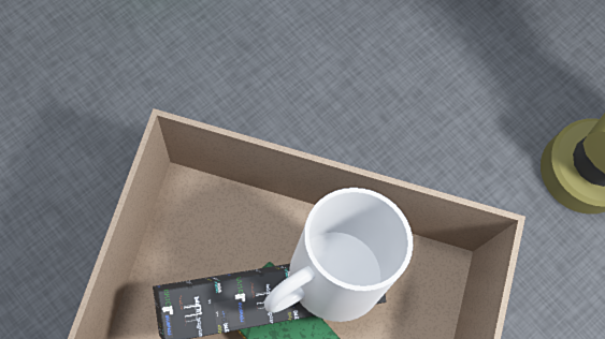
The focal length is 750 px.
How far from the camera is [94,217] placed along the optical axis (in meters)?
0.677

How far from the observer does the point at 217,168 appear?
675 millimetres

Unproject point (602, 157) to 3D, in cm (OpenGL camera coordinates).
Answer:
(24.3, 1.0, -62.5)

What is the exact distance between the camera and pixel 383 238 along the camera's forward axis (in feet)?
1.951

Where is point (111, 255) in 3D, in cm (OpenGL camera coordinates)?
(-14.8, -6.7, -56.8)

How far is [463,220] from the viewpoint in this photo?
0.618 m

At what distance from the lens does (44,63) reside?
72.1 centimetres

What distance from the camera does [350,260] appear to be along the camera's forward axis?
2.034 ft

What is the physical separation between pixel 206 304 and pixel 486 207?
0.230m

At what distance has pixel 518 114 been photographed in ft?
2.435

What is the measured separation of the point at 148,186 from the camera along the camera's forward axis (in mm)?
632

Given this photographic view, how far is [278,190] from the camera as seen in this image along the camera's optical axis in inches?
26.91

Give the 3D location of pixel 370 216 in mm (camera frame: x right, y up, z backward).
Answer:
(52, -36, -585)
